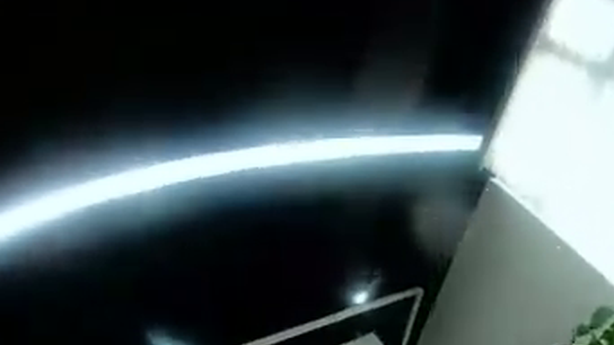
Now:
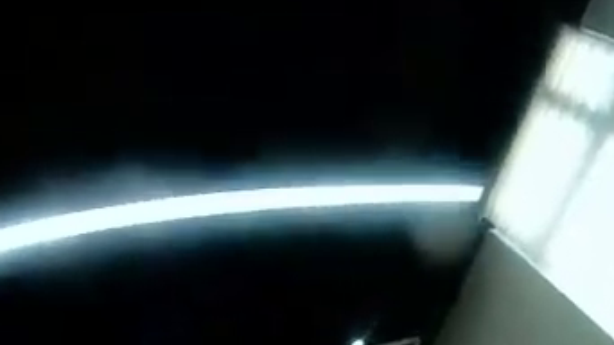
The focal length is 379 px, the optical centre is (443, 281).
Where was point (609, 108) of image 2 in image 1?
[608, 59]
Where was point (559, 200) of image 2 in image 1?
[559, 148]
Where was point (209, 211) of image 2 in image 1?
[207, 172]
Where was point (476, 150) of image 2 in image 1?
[473, 99]
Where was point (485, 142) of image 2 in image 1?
[482, 92]
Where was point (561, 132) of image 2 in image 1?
[560, 82]
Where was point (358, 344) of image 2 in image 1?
[361, 297]
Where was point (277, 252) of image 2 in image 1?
[277, 209]
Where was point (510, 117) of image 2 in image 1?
[509, 67]
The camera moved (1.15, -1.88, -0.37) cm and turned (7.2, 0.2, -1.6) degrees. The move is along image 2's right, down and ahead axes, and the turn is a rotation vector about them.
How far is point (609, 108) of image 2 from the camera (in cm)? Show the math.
Match in image 1: (608, 59)
Lens distortion: too large to triangulate
Depth ≈ 225.4 cm
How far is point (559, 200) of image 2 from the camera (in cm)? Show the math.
Match in image 1: (559, 148)
Lens distortion: too large to triangulate
Depth ≈ 271.4 cm
